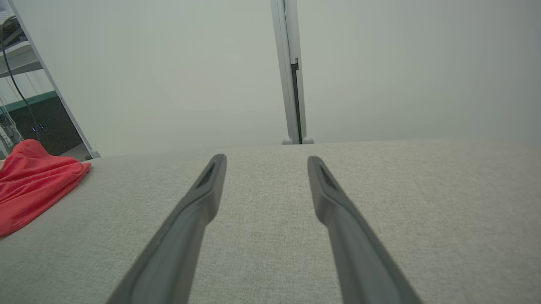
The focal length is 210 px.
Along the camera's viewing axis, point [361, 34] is 53 centimeters out.
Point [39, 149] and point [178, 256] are 60 centimeters apart.
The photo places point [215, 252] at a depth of 22 centimeters.
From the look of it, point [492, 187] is 24 centimeters from the camera.
